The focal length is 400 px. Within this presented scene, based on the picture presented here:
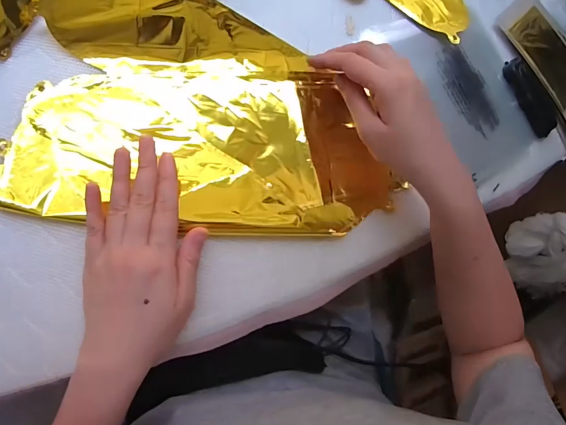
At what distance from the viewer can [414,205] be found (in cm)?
39.2

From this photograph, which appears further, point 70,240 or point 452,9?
point 452,9

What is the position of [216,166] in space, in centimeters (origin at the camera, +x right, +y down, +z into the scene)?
(-5.5, -3.9, 33.2)

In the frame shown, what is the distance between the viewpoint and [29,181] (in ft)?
0.956

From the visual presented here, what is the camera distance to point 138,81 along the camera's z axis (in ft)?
1.096

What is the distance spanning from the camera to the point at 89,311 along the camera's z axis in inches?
11.06

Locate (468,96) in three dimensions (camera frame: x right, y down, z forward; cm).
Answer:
(22.6, -13.6, 43.4)

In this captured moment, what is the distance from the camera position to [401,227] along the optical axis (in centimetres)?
38.4

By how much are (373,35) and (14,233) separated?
414mm

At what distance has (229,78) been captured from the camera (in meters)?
0.359

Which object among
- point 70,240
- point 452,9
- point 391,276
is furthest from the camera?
point 391,276

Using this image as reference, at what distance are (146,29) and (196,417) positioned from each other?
1.149 ft

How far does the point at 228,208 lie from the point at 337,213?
0.103 metres

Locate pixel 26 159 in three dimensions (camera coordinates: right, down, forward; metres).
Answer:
(-0.218, -0.045, 0.293)

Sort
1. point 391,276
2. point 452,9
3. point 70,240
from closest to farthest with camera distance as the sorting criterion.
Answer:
point 70,240 → point 452,9 → point 391,276

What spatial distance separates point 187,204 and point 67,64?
0.180m

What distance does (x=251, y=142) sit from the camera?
0.353 meters

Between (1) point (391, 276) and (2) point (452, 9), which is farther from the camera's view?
(1) point (391, 276)

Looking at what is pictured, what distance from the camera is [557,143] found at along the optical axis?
0.476 m

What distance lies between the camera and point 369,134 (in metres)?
0.310

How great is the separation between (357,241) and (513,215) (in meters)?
0.492

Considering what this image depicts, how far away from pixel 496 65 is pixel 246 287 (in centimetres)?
42.8
